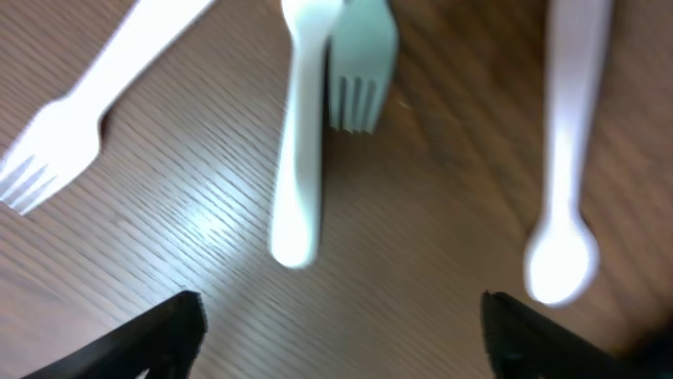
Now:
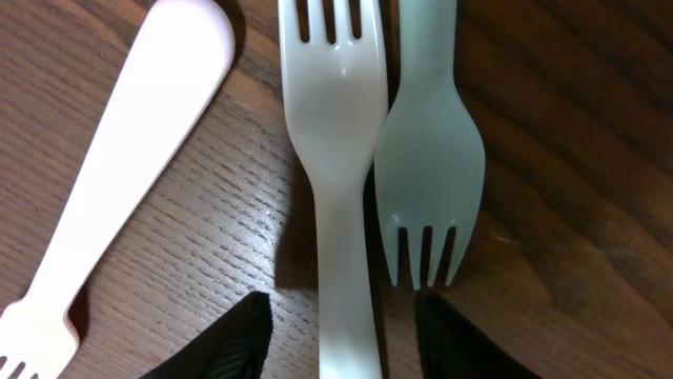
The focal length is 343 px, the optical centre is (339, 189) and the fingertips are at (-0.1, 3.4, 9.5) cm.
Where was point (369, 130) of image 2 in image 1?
[331, 10]
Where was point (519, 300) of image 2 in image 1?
[408, 148]
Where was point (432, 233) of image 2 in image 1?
[361, 83]
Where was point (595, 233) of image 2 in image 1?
[456, 108]
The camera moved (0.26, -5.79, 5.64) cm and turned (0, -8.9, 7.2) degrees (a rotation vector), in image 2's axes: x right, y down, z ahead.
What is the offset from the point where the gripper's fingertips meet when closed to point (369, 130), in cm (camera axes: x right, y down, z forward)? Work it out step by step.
Same point in image 1: (331, 10)
Lens distortion: small
Without the rotation = (331, 10) rotated by (0, 8.9, -7.2) degrees = (362, 8)
Disparity in y = 8 − 130 = -122 px
Pixels from centre = 8 − 189 = -181 px
Depth = (focal length × move down − pixels from centre × move ahead) / disparity = (343 × (-5.79) − (-181) × 5.64) / (-122) = (-1985.97 − (-1020.84)) / (-122) = -965.13 / (-122) = 7.9 cm
Right of the camera = (x − centre x) × depth / focal length = (369 − 339) × 7.9 / 343 = 0.7 cm
Down from the camera = (y − centre y) × depth / focal length = (130 − 189) × 7.9 / 343 = -1.4 cm
Offset = (right, down, depth) − fingertips = (0.7, -1.4, 7.9) − (-0.1, 3.4, 9.5) = (0.8, -4.8, -1.6) cm
If I closed now, would that point be between the fingertips? no
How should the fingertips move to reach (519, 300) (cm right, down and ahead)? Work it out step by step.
Same point in image 1: (408, 148)
Lens distortion: small
Without the rotation = (408, 148) rotated by (0, 8.9, -7.2) degrees = (459, 134)
Disparity in y = 134 − 300 = -166 px
Pixels from centre = 134 − 189 = -55 px
Depth = (focal length × move down − pixels from centre × move ahead) / disparity = (343 × (-5.79) − (-55) × 5.64) / (-166) = (-1985.97 − (-310.2)) / (-166) = -1675.77 / (-166) = 10.1 cm
Right of the camera = (x − centre x) × depth / focal length = (519 − 339) × 10.1 / 343 = 5.3 cm
Down from the camera = (y − centre y) × depth / focal length = (300 − 189) × 10.1 / 343 = 3.3 cm
Offset = (right, down, depth) − fingertips = (5.3, 3.3, 10.1) − (-0.1, 3.4, 9.5) = (5.4, -0.1, 0.6) cm
If I closed now, would that point be between the fingertips? no
